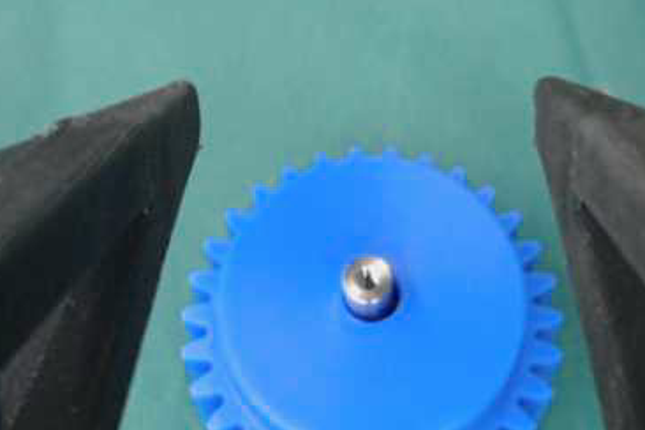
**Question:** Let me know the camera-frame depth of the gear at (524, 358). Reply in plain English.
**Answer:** The gear at (524, 358) sits 246 millimeters from the camera.

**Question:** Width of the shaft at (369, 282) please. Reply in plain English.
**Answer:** The span of the shaft at (369, 282) from edge to edge is 12 millimeters.

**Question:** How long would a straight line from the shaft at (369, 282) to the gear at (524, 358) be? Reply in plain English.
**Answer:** In the real scene, the shaft at (369, 282) and the gear at (524, 358) are separated by 37 millimeters, point to point.

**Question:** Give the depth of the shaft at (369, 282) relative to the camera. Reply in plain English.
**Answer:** In camera coordinates, the shaft at (369, 282) has a depth of 245 millimeters.

